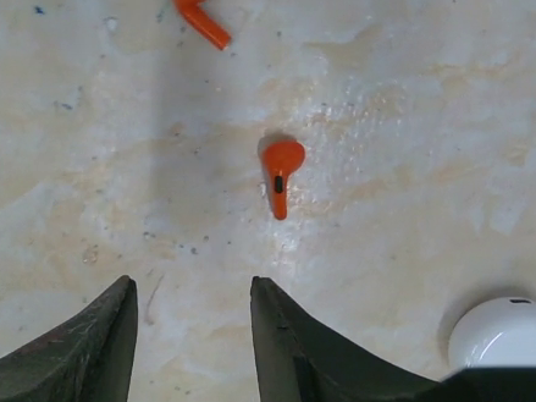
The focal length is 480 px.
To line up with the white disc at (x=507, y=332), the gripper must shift right.
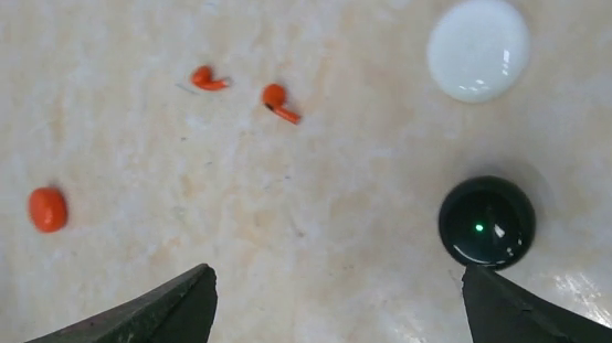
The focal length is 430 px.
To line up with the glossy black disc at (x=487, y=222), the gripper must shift right.
